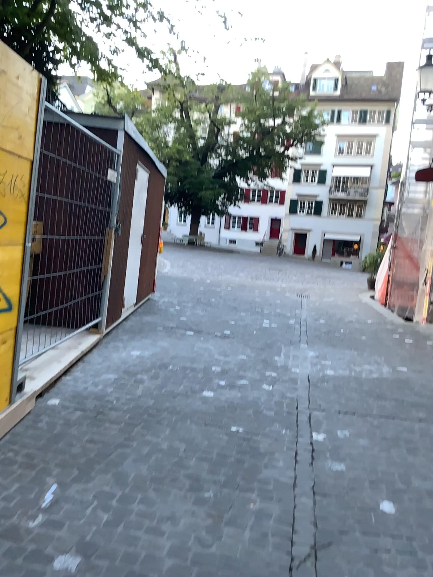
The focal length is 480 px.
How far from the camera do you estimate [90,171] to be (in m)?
4.19

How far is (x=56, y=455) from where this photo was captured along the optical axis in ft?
8.76

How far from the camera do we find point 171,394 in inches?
153

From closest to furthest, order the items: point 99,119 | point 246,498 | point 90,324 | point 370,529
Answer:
point 370,529 < point 246,498 < point 99,119 < point 90,324

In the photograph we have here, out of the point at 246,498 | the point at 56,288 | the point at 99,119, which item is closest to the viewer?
the point at 246,498

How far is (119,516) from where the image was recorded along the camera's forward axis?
2193 mm

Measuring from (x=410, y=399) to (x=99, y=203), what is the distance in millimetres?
3359

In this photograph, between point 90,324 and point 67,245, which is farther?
point 90,324

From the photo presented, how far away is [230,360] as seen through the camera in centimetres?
495

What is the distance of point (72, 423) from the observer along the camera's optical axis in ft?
10.2

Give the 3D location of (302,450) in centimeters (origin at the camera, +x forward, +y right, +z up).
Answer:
(311, 56, -110)

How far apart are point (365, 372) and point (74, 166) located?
3.36 metres

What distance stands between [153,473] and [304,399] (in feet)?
5.90

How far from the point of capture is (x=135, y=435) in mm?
3076

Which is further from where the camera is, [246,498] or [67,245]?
[67,245]

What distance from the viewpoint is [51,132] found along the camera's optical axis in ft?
10.8

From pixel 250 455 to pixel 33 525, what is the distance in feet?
4.41

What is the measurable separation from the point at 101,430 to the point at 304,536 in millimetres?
1443

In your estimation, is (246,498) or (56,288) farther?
(56,288)

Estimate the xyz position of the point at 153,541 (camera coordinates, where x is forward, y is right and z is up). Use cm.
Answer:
(207, -27, -112)

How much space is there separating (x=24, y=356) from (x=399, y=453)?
256 centimetres

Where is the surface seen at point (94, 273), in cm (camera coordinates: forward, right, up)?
(475, -120, 9)

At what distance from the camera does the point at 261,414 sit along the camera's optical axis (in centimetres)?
364
